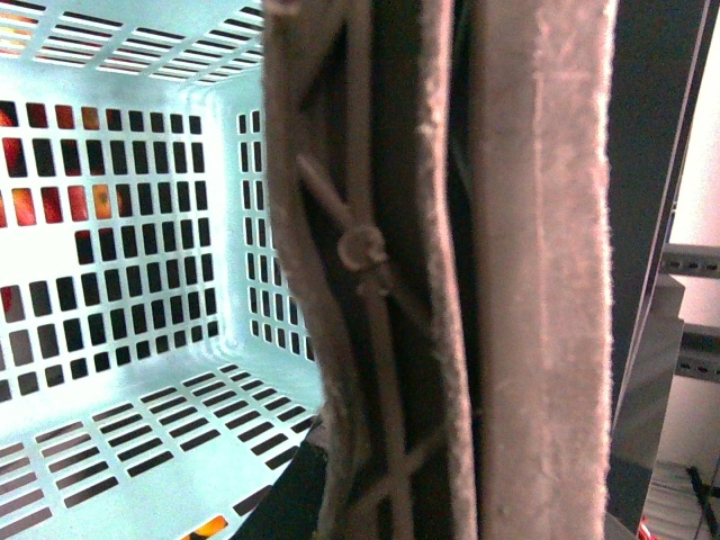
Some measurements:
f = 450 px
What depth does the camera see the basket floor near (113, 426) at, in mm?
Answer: 283 millimetres
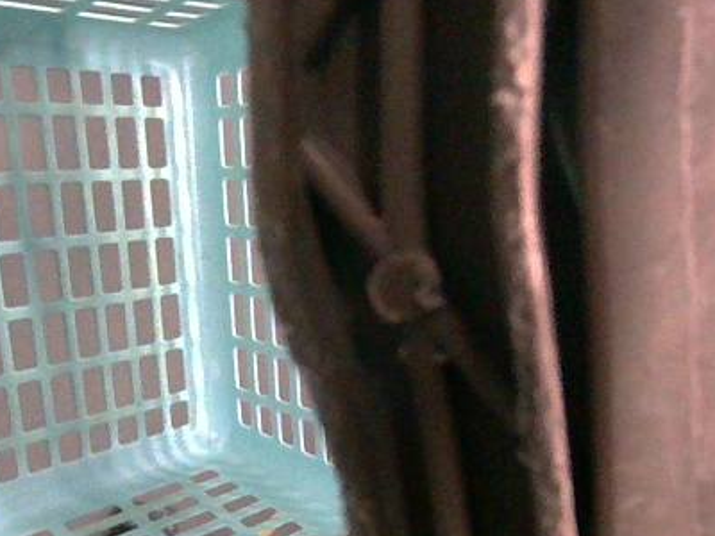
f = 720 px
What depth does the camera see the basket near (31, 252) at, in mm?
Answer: 298 millimetres
